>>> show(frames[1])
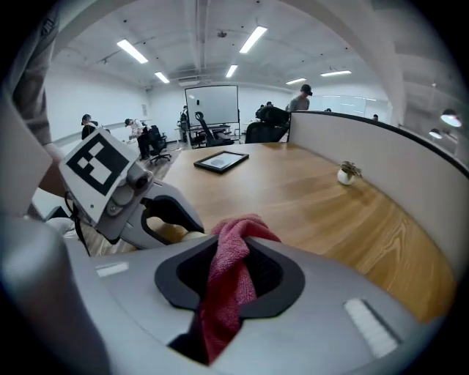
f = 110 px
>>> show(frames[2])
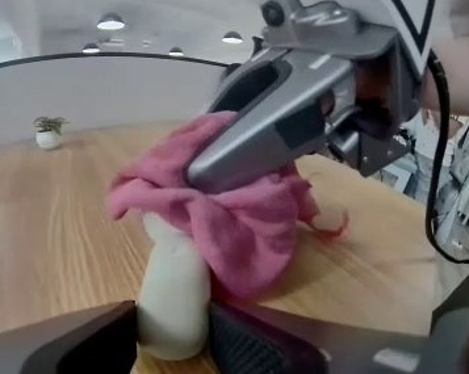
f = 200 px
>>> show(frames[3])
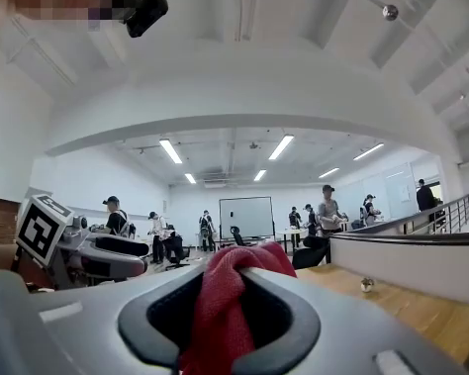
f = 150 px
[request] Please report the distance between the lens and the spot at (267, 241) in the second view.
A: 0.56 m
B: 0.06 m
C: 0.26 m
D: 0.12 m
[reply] D
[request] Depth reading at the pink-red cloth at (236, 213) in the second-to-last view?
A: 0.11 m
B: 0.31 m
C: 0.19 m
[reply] A
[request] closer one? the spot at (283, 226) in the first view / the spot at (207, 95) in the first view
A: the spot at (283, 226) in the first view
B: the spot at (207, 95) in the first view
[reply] A
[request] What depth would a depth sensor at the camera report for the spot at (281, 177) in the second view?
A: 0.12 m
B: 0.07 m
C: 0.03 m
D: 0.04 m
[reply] A
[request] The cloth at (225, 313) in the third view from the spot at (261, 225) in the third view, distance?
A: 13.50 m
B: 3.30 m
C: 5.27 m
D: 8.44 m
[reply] B
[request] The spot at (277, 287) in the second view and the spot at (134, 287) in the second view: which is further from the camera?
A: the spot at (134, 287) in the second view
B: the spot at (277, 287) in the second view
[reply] B
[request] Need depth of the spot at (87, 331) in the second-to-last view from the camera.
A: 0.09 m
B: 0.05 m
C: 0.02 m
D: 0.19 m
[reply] B
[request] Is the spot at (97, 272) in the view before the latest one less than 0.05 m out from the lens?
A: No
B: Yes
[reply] A
